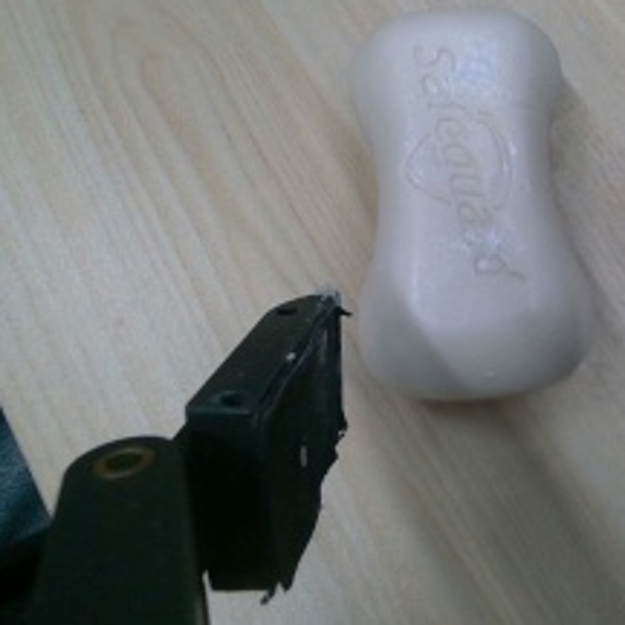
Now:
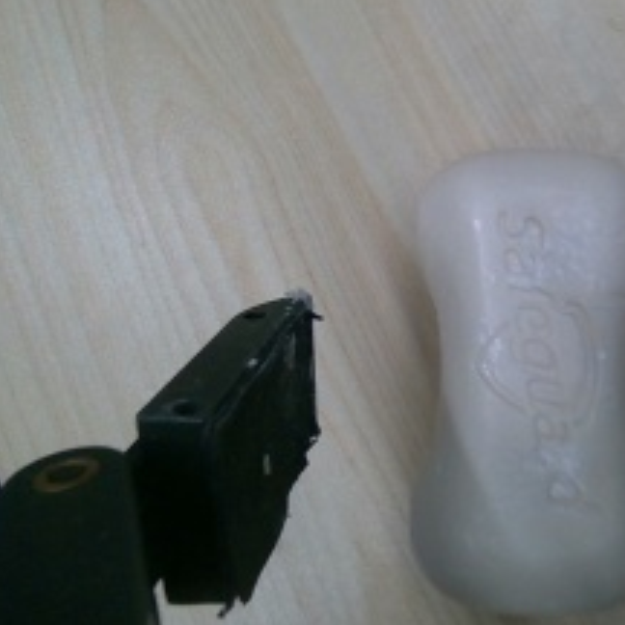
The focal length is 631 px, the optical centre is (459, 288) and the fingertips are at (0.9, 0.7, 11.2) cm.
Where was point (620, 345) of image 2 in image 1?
[530, 144]
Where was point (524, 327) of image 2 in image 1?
[443, 135]
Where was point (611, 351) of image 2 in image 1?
[522, 148]
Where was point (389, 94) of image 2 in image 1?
out of view
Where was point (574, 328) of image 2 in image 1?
[487, 132]
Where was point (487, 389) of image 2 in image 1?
[415, 189]
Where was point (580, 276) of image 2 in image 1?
[489, 90]
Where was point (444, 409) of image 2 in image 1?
[381, 220]
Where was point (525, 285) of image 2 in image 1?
[442, 102]
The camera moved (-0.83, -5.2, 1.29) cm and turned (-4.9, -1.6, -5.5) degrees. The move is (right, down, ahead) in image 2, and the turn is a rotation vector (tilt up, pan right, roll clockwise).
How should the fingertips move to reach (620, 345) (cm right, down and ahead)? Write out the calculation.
In image 1: (530, 144)
Lens distortion: small
Without the rotation = (530, 144) rotated by (4.9, 1.6, 5.5) degrees = (566, 94)
Disparity in y = 94 - 345 = -251 px
Pixels from centre = 94 - 288 = -194 px
Depth = (focal length * move down - pixels from centre * move ahead) / disparity = (631 * (-5.2) - (-194) * 1.29) / (-251) = (-3281.2 - (-250.26)) / (-251) = -3030.94 / (-251) = 12.1 cm
Right of the camera = (x - centre x) * depth / focal length = (620 - 459) * 12.1 / 631 = 3.1 cm
Down from the camera = (y - centre y) * depth / focal length = (345 - 288) * 12.1 / 631 = 1.1 cm
From the fingertips = (right, down, depth) - fingertips = (3.1, 1.1, 12.1) - (0.9, 0.7, 11.2) = (2.2, 0.4, 0.9) cm
Between the fingers? maybe
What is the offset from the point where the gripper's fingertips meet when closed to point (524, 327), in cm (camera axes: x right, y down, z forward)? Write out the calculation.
In image 1: (443, 135)
Lens distortion: small
Without the rotation = (443, 135) rotated by (4.9, 1.6, 5.5) degrees = (478, 77)
Disparity in y = 77 - 327 = -250 px
Pixels from centre = 77 - 288 = -211 px
Depth = (focal length * move down - pixels from centre * move ahead) / disparity = (631 * (-5.2) - (-211) * 1.29) / (-250) = (-3281.2 - (-272.19)) / (-250) = -3009.01 / (-250) = 12.0 cm
Right of the camera = (x - centre x) * depth / focal length = (524 - 459) * 12.0 / 631 = 1.2 cm
Down from the camera = (y - centre y) * depth / focal length = (327 - 288) * 12.0 / 631 = 0.7 cm
From the fingertips = (right, down, depth) - fingertips = (1.2, 0.7, 12.0) - (0.9, 0.7, 11.2) = (0.3, 0.0, 0.8) cm
Between the fingers? maybe
